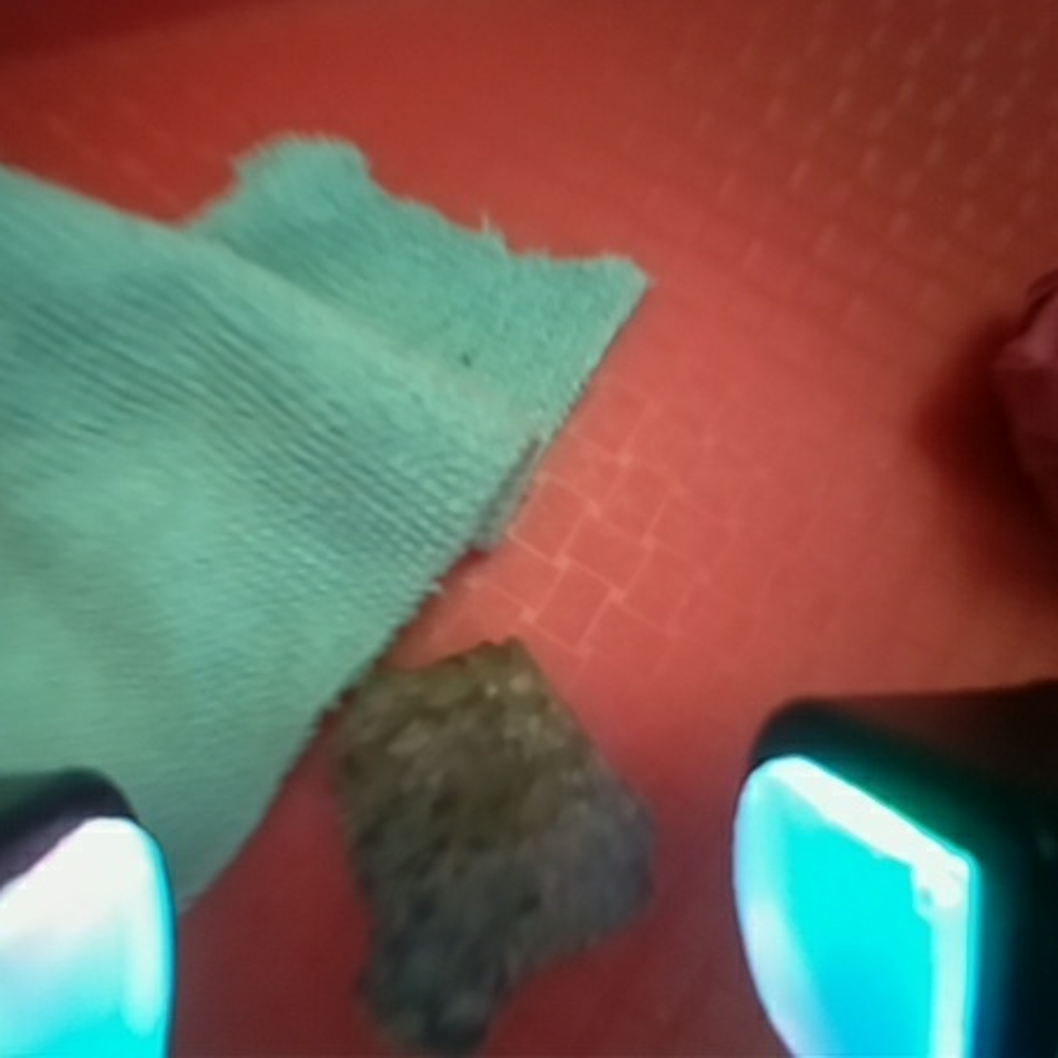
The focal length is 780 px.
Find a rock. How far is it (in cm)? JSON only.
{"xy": [493, 836], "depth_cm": 12.7}
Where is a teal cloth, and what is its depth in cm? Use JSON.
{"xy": [99, 496], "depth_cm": 13.2}
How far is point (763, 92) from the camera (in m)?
0.146
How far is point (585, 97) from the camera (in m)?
0.146
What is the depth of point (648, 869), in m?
0.127
